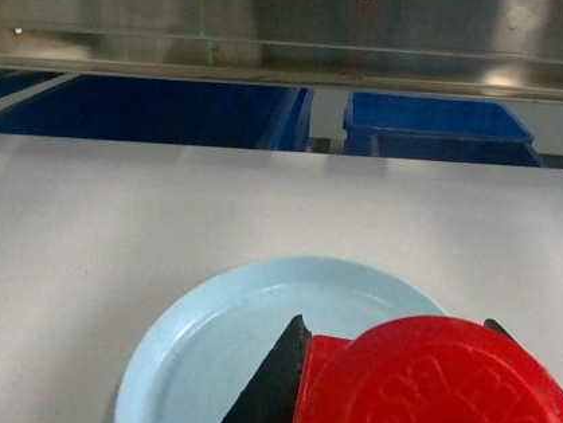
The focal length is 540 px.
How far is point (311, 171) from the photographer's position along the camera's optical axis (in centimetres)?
46.9

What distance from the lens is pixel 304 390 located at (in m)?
0.071

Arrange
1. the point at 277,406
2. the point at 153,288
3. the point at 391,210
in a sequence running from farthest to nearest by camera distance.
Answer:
the point at 391,210 → the point at 153,288 → the point at 277,406

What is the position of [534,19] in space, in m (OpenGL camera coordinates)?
(0.179, 0.137, -0.362)

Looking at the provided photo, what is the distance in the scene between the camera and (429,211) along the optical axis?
425mm

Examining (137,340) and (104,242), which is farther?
(104,242)

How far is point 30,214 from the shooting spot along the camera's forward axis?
426mm

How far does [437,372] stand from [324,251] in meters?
0.321

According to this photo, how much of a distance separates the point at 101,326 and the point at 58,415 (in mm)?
58

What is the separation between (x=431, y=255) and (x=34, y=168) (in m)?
0.335

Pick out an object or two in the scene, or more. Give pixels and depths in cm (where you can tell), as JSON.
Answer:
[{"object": "steel rail", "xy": [335, 6]}, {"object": "pale blue plate", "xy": [202, 348], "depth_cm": 31.3}]

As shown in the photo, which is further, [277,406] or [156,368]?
[156,368]

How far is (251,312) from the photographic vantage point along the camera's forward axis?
1.089 ft

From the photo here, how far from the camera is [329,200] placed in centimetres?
43.7

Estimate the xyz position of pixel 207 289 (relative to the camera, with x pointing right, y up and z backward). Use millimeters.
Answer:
(-43, -46, -325)

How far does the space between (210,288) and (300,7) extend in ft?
0.661

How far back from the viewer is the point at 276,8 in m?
0.376

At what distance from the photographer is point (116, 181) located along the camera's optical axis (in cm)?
45.9
